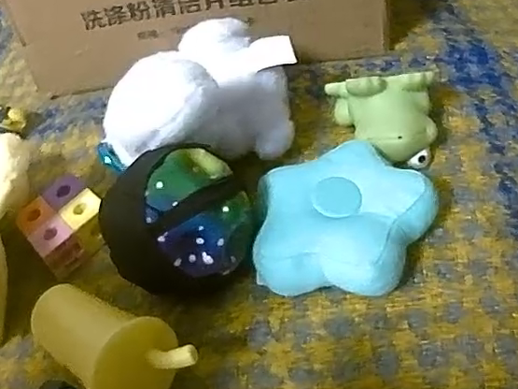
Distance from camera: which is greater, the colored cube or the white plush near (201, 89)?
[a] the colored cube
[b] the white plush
[a] the colored cube
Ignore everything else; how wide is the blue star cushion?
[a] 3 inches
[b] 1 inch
[a] 3 inches
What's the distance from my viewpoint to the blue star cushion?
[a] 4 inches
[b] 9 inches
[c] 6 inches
[b] 9 inches
